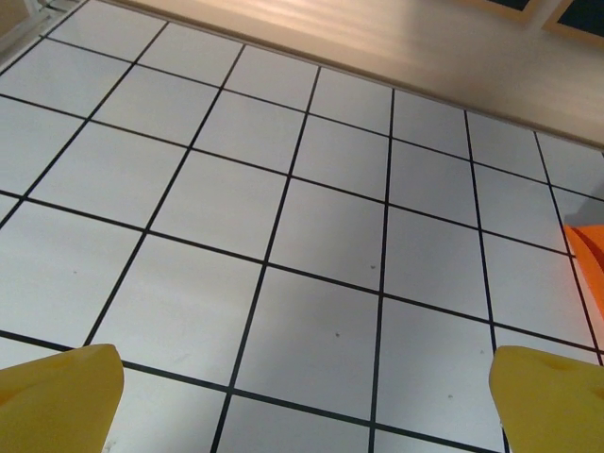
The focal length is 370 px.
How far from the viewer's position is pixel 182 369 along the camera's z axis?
248 mm

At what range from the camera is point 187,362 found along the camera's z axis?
0.251 meters

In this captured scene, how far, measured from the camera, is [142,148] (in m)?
0.346

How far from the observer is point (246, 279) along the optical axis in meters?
0.294

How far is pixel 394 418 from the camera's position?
0.845 ft

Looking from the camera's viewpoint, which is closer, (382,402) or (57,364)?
(57,364)

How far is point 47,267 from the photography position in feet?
0.878

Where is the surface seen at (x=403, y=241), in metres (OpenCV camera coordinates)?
(0.096, 0.011, 0.346)

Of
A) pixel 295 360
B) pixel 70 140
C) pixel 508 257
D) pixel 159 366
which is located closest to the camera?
pixel 159 366

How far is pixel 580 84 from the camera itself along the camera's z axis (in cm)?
47.0

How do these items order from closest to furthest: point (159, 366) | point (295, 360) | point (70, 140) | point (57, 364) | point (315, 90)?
point (57, 364), point (159, 366), point (295, 360), point (70, 140), point (315, 90)

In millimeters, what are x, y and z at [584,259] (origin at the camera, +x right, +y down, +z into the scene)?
(286, 30, 371)

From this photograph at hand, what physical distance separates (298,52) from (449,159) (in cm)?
24.3

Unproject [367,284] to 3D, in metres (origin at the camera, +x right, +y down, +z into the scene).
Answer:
(0.056, 0.047, 0.313)

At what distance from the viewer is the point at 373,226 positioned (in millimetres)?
349

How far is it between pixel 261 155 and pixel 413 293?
0.635 feet

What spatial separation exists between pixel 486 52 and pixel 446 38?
2.12 inches

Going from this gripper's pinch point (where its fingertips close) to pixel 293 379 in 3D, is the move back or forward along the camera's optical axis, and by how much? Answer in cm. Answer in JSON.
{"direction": "forward", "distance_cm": 16.5}

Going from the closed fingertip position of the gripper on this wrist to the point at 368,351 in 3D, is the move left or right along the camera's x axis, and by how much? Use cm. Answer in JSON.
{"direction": "right", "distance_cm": 5.0}

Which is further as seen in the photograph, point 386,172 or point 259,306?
point 386,172

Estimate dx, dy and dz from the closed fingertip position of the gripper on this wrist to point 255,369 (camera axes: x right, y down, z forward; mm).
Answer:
(-33, 63, 164)

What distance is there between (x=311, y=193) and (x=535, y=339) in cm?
23.2

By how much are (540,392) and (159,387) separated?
8.87 inches

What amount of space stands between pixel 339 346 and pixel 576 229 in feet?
0.967

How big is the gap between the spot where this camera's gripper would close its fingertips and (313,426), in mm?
179

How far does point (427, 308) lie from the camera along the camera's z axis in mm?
312

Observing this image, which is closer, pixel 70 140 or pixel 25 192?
pixel 25 192
